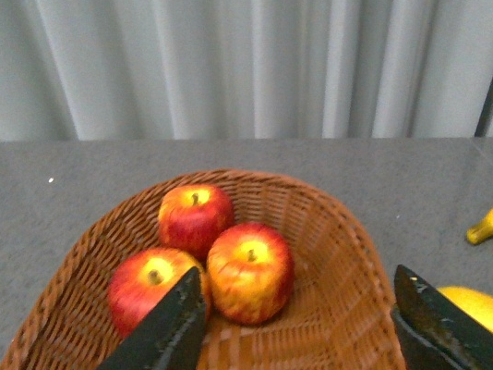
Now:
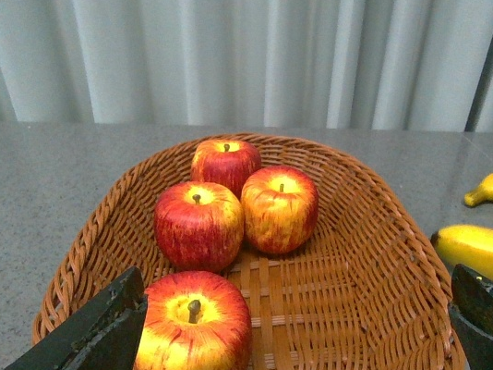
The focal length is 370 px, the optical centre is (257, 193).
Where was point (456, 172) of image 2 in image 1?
[461, 194]
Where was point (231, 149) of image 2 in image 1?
[200, 199]
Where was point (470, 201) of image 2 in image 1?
[473, 238]
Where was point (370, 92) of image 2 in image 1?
[370, 96]
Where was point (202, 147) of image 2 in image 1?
[168, 199]
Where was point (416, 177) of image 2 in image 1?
[416, 202]
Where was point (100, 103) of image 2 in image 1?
[81, 119]
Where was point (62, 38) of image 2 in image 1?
[36, 52]
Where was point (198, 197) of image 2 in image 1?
[154, 274]
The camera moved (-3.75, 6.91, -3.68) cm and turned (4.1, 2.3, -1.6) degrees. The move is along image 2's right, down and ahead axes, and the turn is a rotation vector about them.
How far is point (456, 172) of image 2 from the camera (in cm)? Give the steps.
Match in image 1: (461, 194)
Lens distortion: small
Corrected for the turn = (461, 194) rotated by (-4.1, -2.3, 1.6) degrees = (442, 226)
Disparity in y = 226 - 172 = 54 px
Pixels from centre = 226 - 193 = 33 px
Depth = (focal length · move down - pixels from centre · move ahead) / disparity = (370 · 6.91 - 33 · (-3.68)) / 54 = (2556.7 - (-121.44)) / 54 = 2678.14 / 54 = 49.6 cm
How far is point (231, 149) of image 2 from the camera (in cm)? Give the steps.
Match in image 1: (200, 199)
Lens distortion: small
Corrected for the turn = (200, 199) rotated by (-4.1, -2.3, 1.6) degrees = (184, 224)
Disparity in y = 224 - 149 = 75 px
Pixels from centre = 224 - 193 = 31 px
Depth = (focal length · move down - pixels from centre · move ahead) / disparity = (370 · 6.91 - 31 · (-3.68)) / 75 = (2556.7 - (-114.08)) / 75 = 2670.78 / 75 = 35.6 cm
